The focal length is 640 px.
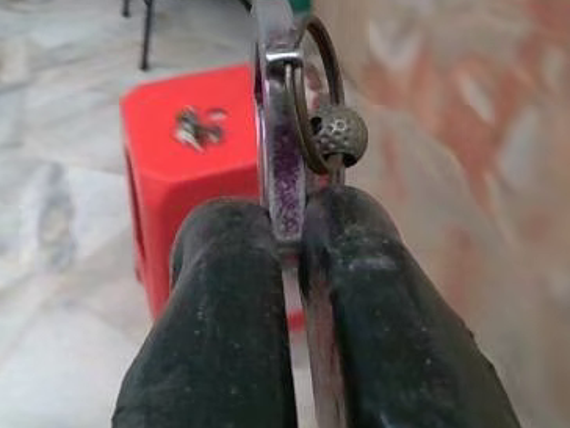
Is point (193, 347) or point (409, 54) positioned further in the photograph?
point (409, 54)

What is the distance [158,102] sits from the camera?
3.071 feet

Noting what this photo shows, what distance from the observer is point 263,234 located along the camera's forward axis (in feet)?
0.271

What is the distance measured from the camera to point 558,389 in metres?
0.216

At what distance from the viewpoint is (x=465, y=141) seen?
0.888ft

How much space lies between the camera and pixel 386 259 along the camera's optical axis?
0.074 m

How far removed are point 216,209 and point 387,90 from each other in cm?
26.5

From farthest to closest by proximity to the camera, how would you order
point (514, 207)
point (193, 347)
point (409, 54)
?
point (409, 54) → point (514, 207) → point (193, 347)

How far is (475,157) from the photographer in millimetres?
264

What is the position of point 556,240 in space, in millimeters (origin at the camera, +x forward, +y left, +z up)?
(208, -88, -8)

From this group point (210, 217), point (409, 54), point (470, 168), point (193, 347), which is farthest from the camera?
point (409, 54)

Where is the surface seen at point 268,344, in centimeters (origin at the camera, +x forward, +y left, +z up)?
(6.3, 0.2, -1.3)

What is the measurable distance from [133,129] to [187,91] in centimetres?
11.3

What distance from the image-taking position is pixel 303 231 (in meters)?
0.094

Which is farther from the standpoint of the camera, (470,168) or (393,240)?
(470,168)

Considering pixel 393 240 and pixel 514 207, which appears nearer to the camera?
pixel 393 240

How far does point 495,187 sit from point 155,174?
2.026 ft

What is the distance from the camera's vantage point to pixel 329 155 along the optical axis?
10.2cm

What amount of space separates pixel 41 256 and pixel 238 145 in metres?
0.645

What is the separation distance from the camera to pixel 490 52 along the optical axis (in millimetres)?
245

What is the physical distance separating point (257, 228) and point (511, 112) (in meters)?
0.180

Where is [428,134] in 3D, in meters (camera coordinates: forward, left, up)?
(0.303, -0.068, 0.038)
